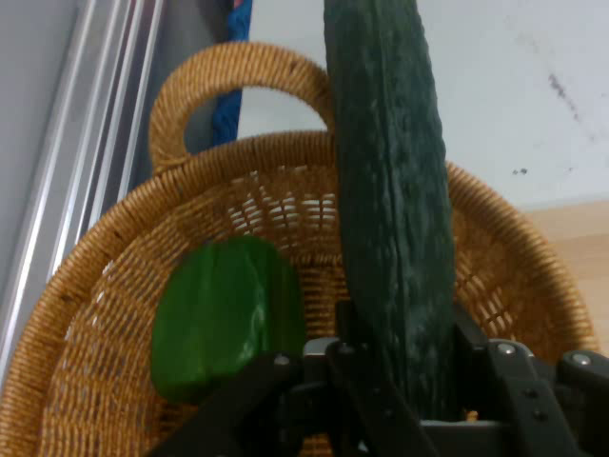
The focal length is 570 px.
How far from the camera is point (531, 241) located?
24.4 centimetres

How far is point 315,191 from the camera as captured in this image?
1.015 feet

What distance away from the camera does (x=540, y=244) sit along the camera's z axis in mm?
241

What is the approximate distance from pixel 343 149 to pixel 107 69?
0.445 meters

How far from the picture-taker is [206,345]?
0.860 feet

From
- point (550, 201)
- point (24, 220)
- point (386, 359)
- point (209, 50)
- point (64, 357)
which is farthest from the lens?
point (24, 220)

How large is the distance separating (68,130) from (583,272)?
0.432m

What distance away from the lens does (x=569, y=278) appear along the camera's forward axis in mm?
234

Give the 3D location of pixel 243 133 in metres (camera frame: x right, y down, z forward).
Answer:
(-0.045, -0.068, 0.413)

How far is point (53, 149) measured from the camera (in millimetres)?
514

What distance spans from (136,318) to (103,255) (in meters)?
0.043

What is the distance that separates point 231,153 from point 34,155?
30.3cm

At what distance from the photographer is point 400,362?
14.5 cm

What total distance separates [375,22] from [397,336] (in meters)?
0.084

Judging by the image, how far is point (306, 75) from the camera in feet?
0.838

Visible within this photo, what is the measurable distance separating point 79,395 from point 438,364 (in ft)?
0.706

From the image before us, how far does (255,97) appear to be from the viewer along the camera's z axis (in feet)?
1.386

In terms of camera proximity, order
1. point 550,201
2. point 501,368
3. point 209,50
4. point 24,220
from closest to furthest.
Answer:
point 501,368
point 209,50
point 550,201
point 24,220

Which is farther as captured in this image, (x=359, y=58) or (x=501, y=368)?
(x=359, y=58)

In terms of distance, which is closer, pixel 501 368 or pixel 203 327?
pixel 501 368

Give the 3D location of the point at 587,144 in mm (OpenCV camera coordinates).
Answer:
(166, -49, 343)

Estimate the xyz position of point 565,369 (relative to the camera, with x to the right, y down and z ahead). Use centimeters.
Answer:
(6.3, 3.4, 14.0)

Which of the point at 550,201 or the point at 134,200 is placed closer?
the point at 134,200
